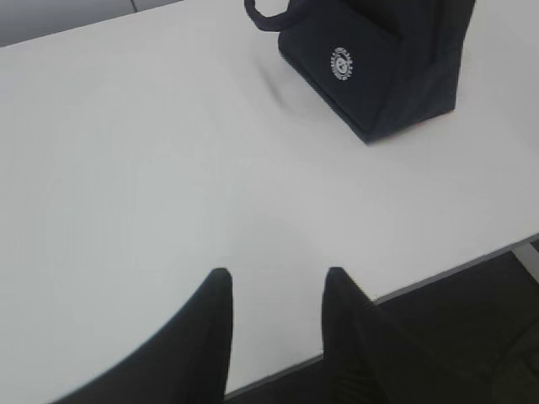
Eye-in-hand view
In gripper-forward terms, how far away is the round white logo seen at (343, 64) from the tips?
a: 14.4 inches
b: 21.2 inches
a
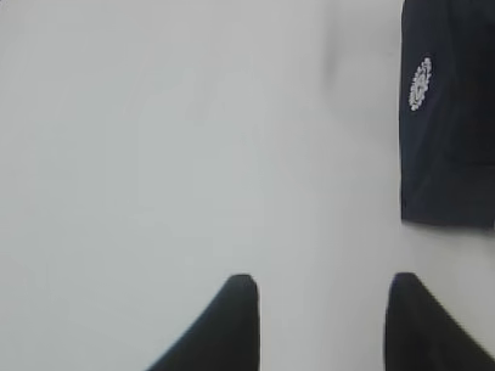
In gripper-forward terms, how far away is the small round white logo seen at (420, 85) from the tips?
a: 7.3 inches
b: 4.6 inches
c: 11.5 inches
c
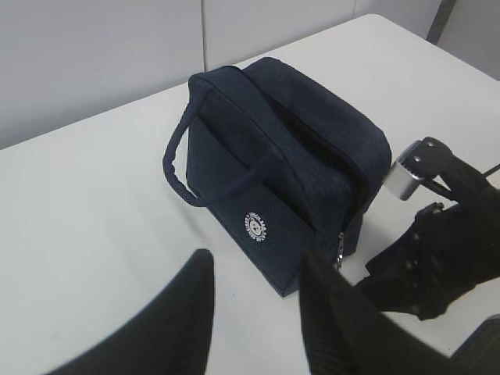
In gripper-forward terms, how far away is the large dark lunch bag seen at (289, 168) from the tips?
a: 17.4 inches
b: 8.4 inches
b
